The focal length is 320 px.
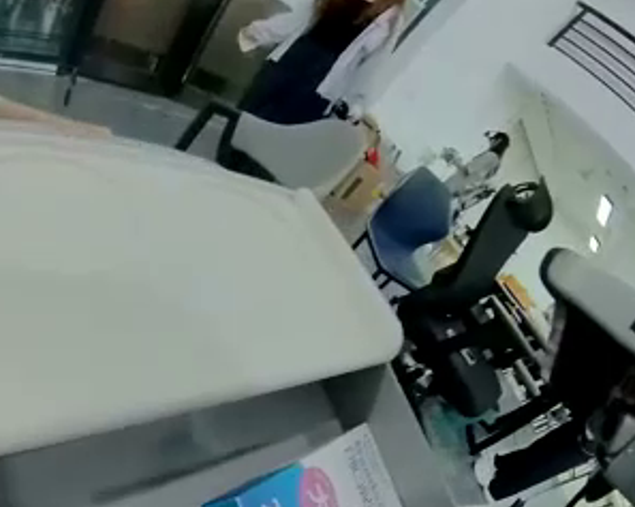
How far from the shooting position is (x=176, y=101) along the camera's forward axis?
2.69m

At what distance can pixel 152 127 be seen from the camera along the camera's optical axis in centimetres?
212.2

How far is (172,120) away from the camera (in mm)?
2371

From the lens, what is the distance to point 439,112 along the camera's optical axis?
12.270 ft

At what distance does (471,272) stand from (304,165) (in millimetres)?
736

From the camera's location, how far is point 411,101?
3479 mm

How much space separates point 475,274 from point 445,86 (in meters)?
3.05

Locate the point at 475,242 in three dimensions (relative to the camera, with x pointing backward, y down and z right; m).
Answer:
(-1.143, -0.060, 0.561)

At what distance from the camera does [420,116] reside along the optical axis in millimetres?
3656

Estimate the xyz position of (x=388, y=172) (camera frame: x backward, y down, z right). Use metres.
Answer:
(-3.481, -0.853, 0.722)

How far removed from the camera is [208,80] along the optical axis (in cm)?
273.0

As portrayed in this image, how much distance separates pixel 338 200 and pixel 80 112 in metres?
2.19

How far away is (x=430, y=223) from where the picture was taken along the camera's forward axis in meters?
1.72

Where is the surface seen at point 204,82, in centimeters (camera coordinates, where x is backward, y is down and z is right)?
(-271.9, -151.0, -91.2)

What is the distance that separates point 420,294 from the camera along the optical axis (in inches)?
50.74
